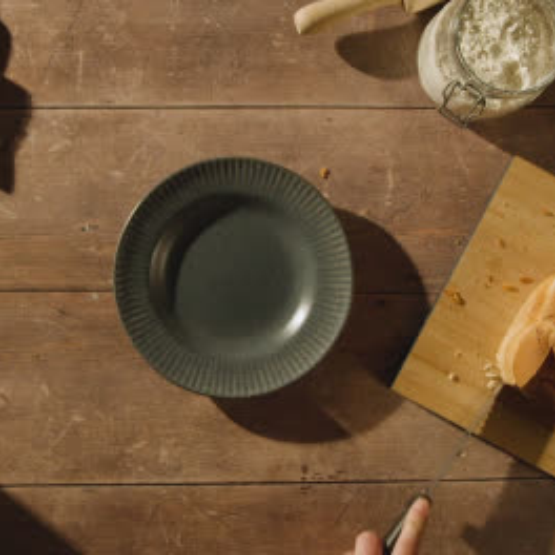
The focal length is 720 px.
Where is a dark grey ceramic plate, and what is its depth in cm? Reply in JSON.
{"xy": [234, 278], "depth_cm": 66.8}
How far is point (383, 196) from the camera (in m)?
0.704
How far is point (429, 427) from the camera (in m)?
0.697
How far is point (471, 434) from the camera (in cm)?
69.0
